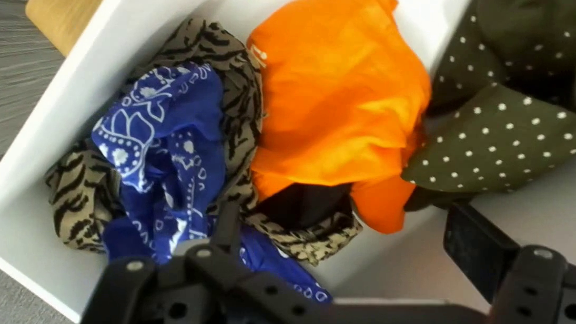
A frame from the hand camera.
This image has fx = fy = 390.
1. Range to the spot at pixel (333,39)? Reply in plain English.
The spot at pixel (333,39) sits about 0.266 meters away.
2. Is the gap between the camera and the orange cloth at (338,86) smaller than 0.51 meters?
yes
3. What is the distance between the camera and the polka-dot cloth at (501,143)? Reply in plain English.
The depth is 0.259 meters.
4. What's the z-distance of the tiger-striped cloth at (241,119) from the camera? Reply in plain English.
0.269 meters from the camera.
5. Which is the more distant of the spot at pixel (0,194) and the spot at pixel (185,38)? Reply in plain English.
The spot at pixel (185,38) sits farther back.
